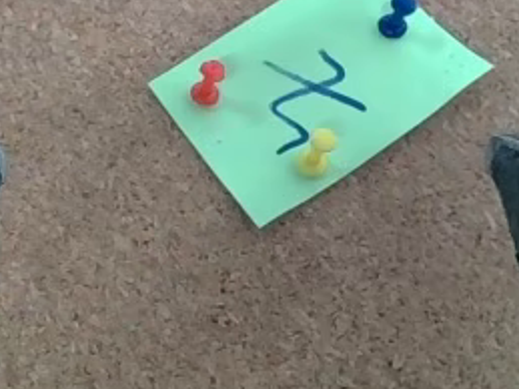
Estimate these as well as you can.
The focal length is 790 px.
> How wide is the green note at (375, 87) where the fingers would close on it?
approx. 5.0 centimeters
> Roughly how far is the yellow pushpin at (313, 163) from the red pushpin at (207, 93) in the actual scene?
approx. 3.2 centimeters
> How far off is the green note at (375, 87) from whoever took this picture?
approx. 20.8 centimeters
> the depth at the yellow pushpin at (313, 163)?
approx. 19.9 centimeters
